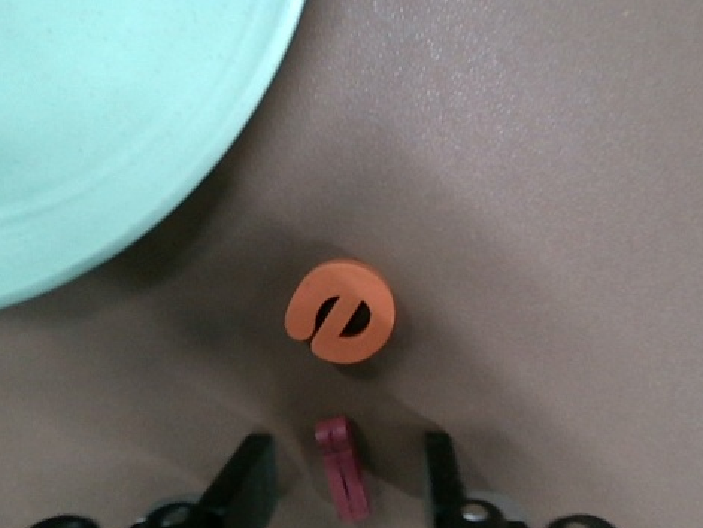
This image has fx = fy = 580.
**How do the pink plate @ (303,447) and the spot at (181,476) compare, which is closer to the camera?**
Not visible.

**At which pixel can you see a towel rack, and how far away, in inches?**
Can't see any towel rack.

